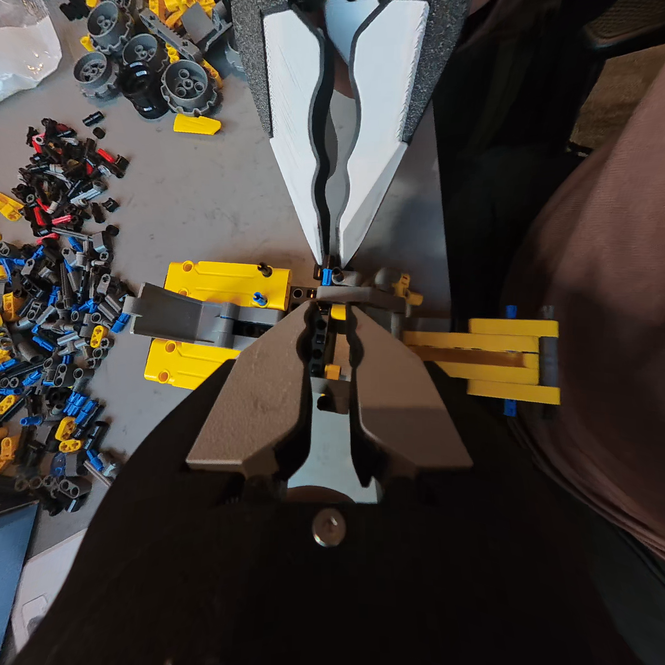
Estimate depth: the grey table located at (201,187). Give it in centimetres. ~20.8cm
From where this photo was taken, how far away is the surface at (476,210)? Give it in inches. ~10.5in
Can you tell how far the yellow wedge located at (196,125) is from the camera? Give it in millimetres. ~209mm
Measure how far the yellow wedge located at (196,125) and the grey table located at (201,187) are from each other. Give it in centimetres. ~4.7cm
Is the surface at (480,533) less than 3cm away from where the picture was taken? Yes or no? no
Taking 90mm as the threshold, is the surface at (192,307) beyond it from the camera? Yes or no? yes
